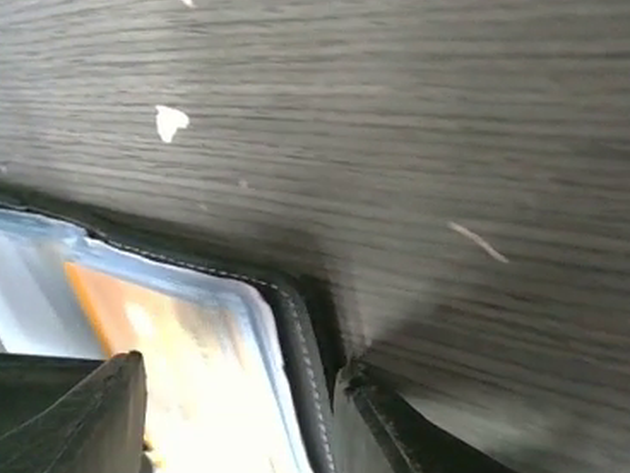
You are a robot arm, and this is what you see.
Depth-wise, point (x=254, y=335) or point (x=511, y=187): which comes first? point (x=511, y=187)
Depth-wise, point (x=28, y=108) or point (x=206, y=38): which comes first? point (x=206, y=38)
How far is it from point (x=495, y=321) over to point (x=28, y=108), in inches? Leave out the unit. 4.8
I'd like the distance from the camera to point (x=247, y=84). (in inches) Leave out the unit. 4.9
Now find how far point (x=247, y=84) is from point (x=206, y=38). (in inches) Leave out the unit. 0.4
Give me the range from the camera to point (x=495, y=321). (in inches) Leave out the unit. 4.6
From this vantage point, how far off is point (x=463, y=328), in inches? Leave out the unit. 4.8
